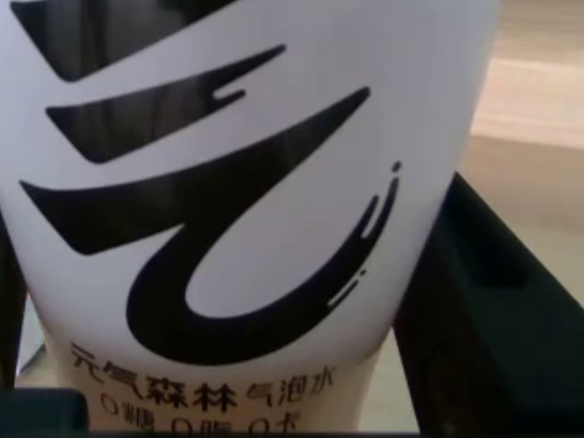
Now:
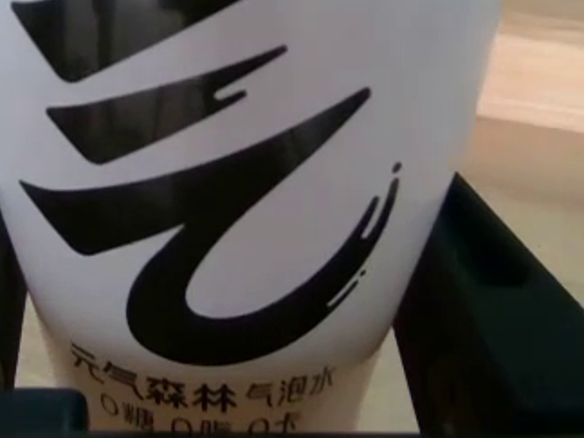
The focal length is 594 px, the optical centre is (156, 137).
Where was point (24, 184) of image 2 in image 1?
on the gripper
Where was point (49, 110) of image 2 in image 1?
on the gripper
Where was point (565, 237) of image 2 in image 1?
hidden
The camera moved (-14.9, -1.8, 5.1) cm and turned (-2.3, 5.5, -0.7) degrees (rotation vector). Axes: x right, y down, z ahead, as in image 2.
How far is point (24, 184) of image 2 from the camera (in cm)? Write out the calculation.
In image 1: it moves with the camera, so can't triangulate
Depth by eye ≈ 7.8 cm
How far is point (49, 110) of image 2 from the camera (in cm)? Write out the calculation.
In image 1: it moves with the camera, so can't triangulate
Depth by eye ≈ 7.0 cm
